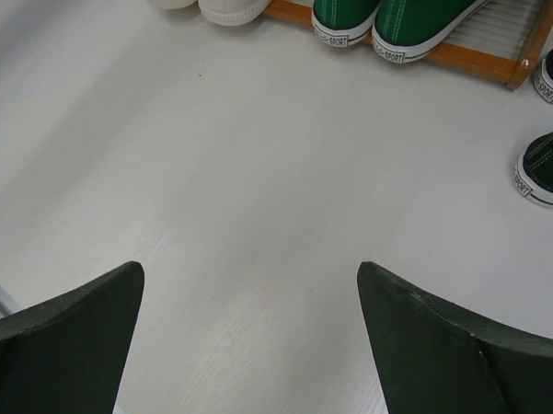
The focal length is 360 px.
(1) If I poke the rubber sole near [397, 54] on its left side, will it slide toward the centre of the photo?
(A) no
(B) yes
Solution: (A)
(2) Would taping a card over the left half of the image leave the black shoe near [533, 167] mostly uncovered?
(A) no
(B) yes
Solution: (B)
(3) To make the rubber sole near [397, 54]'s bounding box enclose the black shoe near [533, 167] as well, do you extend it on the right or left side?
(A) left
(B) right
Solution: (B)
